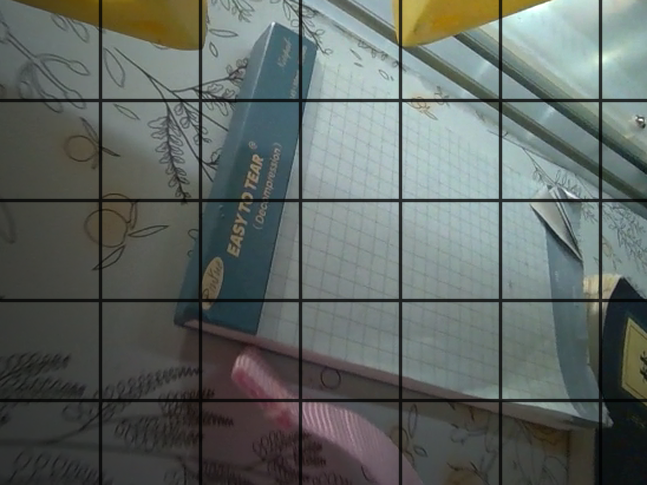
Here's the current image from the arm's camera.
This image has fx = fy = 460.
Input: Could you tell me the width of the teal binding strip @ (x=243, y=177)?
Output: 1.8 centimeters
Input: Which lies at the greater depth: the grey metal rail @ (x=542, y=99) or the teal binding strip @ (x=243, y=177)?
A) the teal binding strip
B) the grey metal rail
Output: B
